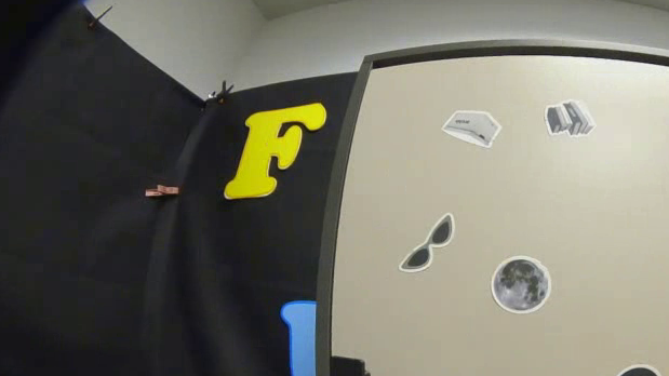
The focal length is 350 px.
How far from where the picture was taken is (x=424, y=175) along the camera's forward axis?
0.292m

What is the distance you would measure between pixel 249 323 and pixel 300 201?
341 millimetres

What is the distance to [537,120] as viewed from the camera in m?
0.265

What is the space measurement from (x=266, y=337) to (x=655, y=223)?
30.26 inches

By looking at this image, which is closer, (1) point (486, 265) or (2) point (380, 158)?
(1) point (486, 265)

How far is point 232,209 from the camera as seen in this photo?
0.918 m

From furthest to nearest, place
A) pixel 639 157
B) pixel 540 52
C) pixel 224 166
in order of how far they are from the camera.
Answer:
pixel 224 166 → pixel 540 52 → pixel 639 157

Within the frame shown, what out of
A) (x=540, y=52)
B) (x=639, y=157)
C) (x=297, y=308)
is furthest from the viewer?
(x=297, y=308)

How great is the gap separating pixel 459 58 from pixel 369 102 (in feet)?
0.347

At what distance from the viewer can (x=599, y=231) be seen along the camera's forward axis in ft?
0.659

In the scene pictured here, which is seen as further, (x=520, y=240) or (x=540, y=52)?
(x=540, y=52)

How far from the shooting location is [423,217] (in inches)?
10.87

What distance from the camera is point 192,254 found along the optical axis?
89.6cm

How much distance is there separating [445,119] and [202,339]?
2.636 feet

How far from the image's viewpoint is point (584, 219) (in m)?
0.210

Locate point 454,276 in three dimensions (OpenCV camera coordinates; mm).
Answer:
(88, 75, 243)

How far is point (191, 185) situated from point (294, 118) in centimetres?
36.5

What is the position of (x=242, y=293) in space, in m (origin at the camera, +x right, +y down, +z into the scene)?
(-0.234, 0.262, 0.802)

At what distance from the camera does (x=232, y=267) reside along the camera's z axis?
0.842 metres

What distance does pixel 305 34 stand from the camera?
4.275 feet

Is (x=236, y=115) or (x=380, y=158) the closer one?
(x=380, y=158)

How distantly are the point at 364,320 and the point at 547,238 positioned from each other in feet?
0.530

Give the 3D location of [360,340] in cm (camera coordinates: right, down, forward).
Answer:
(1.4, 13.7, 26.0)
